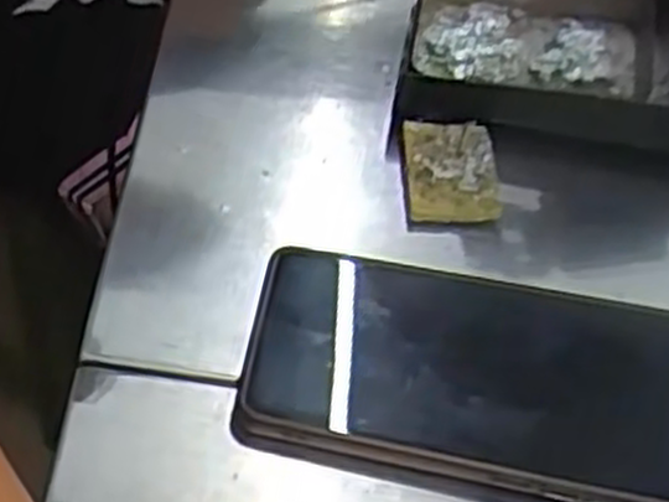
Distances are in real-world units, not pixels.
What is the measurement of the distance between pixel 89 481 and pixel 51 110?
45.5 centimetres

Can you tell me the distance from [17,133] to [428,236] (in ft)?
1.375

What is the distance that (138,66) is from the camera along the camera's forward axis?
0.699 m

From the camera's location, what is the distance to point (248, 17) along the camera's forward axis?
2.082ft

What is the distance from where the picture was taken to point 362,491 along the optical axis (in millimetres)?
333

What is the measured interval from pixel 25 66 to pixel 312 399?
0.453m

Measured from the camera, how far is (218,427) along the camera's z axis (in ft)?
1.111

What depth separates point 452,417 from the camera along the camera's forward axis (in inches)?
13.56

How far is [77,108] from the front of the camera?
710 mm

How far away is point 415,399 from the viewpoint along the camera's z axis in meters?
0.347

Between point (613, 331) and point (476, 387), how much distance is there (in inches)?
2.20

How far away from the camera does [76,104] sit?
0.708 metres

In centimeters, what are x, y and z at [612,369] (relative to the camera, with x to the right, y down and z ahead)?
(8.9, 4.2, 36.1)

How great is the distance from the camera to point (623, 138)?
44.4cm

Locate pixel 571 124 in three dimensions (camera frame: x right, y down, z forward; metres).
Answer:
(0.091, -0.050, 0.443)

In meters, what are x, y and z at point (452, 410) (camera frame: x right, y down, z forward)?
(0.037, 0.055, 0.346)
